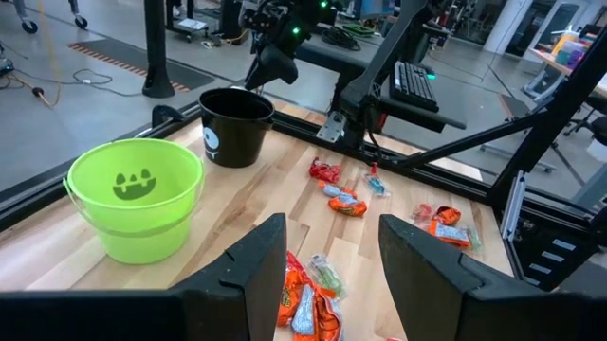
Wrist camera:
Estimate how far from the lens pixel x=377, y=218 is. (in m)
~0.586 m.
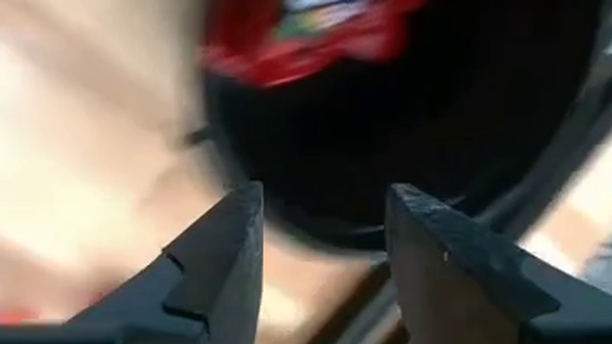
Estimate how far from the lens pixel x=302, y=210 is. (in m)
~0.188 m.
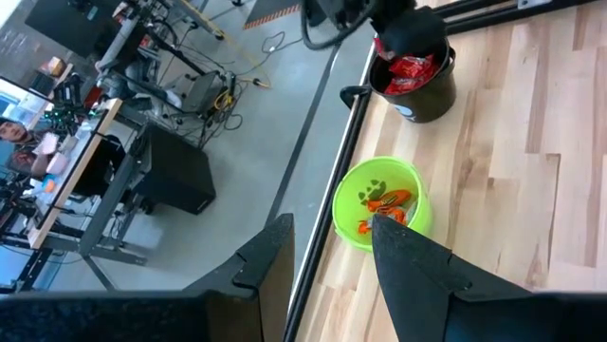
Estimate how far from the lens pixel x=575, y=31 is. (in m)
~0.496 m.
